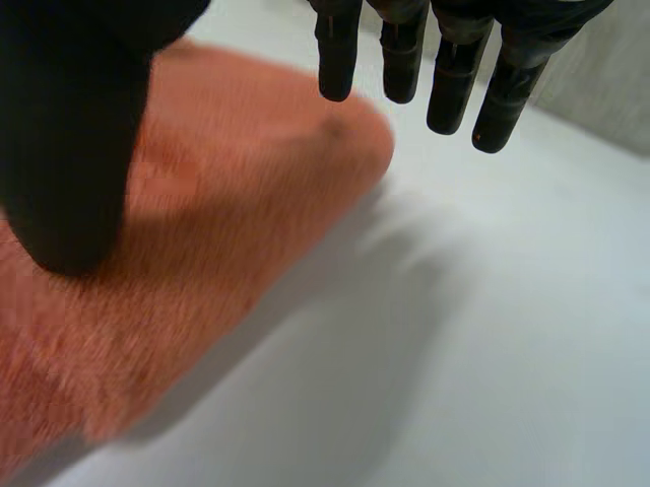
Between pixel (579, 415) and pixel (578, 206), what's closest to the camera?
Pixel (579, 415)

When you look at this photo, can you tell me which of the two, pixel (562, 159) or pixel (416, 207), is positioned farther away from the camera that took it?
Pixel (562, 159)

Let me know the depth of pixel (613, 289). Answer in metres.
0.311 m

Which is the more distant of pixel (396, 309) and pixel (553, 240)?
Pixel (553, 240)

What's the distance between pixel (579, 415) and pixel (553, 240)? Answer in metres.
0.155 m

